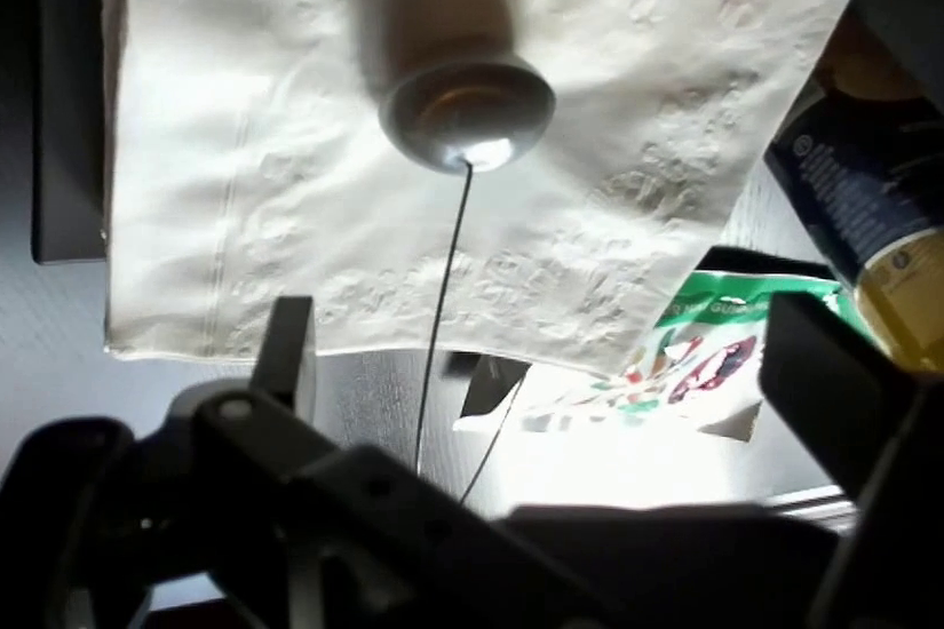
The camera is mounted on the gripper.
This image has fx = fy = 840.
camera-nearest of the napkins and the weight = the weight
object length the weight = 0.040 m
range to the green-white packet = 0.448 m
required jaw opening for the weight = 0.026 m
